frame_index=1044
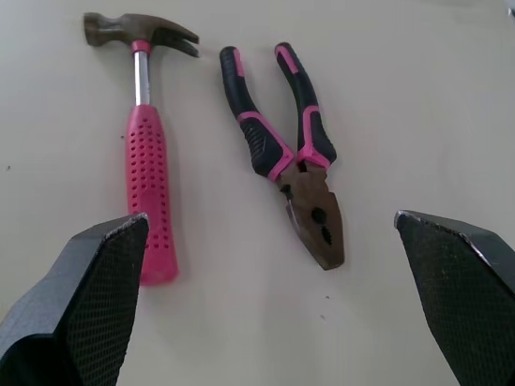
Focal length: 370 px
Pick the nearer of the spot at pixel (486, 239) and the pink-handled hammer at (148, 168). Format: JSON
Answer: {"result": "spot at pixel (486, 239)"}
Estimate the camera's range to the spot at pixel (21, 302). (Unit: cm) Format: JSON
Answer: {"result_cm": 5.8}
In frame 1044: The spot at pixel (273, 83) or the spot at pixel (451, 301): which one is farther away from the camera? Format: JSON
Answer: {"result": "spot at pixel (273, 83)"}
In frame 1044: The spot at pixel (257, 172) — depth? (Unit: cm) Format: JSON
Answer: {"result_cm": 20.8}
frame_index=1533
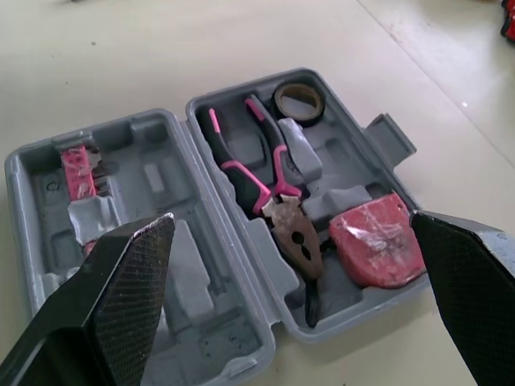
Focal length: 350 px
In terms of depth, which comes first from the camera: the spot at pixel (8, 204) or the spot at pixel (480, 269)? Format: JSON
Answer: {"result": "spot at pixel (480, 269)"}
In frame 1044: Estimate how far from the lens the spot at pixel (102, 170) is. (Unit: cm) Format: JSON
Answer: {"result_cm": 19.8}
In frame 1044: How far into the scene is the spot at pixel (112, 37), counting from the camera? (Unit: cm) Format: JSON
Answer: {"result_cm": 23.3}
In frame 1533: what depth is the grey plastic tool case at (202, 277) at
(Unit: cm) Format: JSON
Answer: {"result_cm": 21.5}
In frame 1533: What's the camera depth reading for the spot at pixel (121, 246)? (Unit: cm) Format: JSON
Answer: {"result_cm": 7.1}
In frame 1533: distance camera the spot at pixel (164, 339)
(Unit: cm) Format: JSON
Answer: {"result_cm": 19.7}
